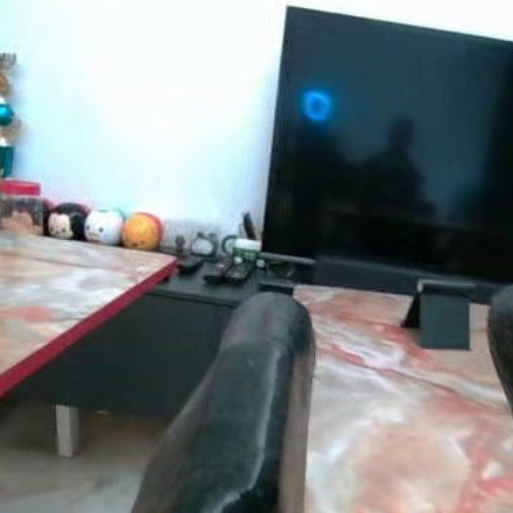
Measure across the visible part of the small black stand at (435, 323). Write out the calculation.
True size ≈ 8.4 cm
Edges: (434, 349), (439, 279)
Apparent size = √((439 − 434)² + (349 − 279)²) = 70 px
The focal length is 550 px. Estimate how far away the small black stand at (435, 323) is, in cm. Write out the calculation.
Depth = focal length × true size ÷ apparent size = 550 × 8.4 ÷ 70 = 66.0 cm
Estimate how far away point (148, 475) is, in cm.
6.3
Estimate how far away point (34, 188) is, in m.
1.450
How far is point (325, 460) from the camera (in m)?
0.402
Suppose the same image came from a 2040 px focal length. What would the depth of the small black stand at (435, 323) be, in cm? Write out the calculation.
Depth = focal length × true size ÷ apparent size = 2040 × 8.4 ÷ 70 = 244.8 cm
